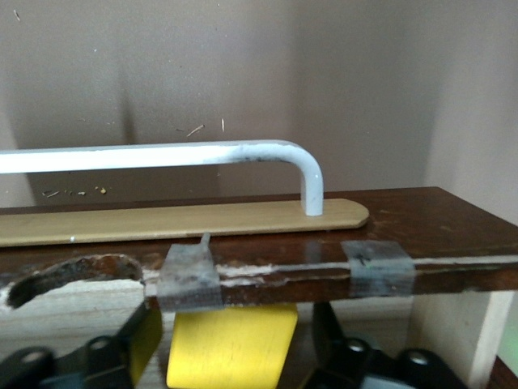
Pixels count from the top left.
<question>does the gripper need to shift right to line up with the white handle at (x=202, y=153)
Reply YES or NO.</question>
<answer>NO</answer>
